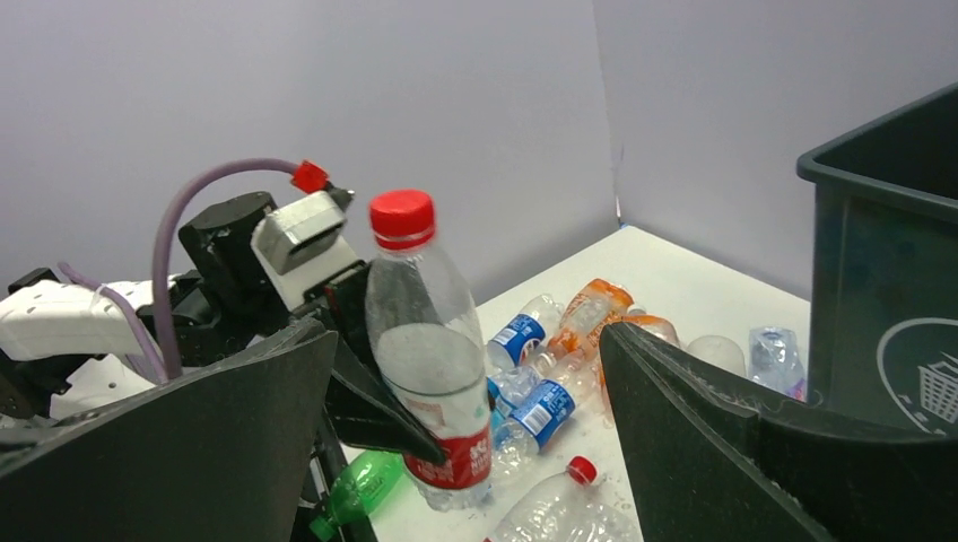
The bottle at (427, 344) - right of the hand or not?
no

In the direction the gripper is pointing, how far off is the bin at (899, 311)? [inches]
~5.4 in

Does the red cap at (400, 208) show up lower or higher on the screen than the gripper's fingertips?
higher

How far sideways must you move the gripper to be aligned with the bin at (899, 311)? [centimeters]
right by 33.5 cm

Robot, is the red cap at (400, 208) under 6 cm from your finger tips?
no

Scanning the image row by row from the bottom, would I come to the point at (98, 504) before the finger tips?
yes

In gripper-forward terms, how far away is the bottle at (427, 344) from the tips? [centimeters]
~5.0 cm

